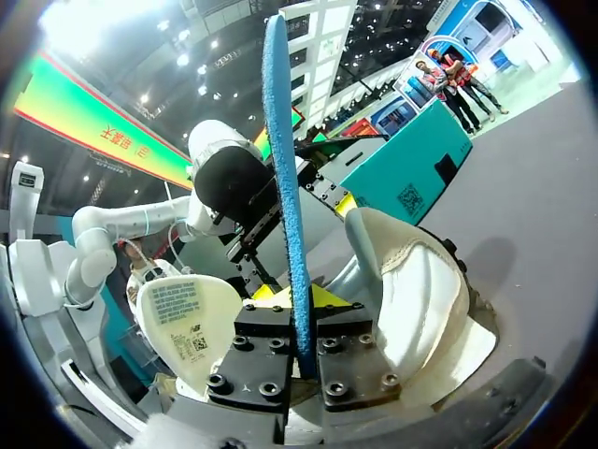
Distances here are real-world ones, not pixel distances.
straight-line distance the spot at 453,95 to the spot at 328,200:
3.7 meters.
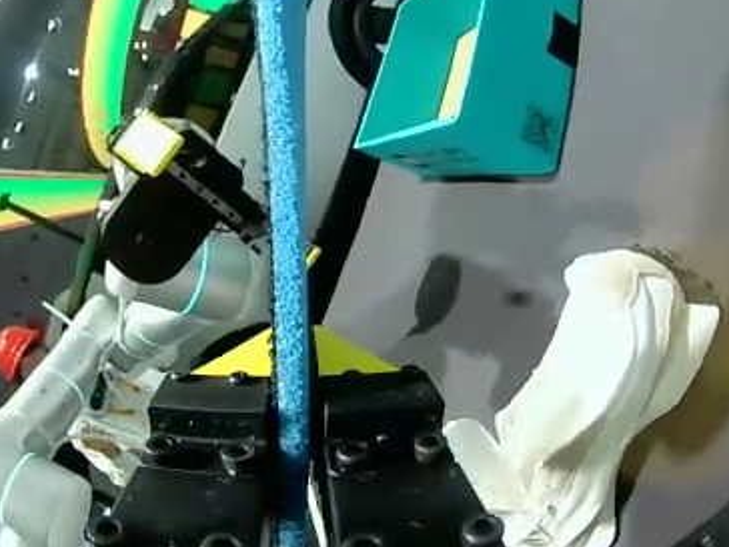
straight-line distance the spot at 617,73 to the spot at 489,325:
0.3 meters.
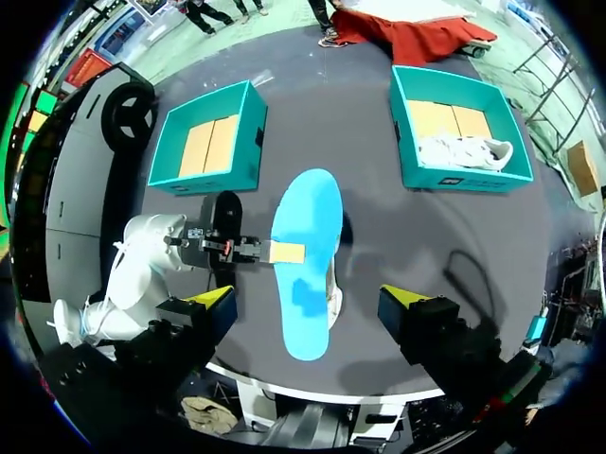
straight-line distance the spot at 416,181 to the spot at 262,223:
0.4 meters.
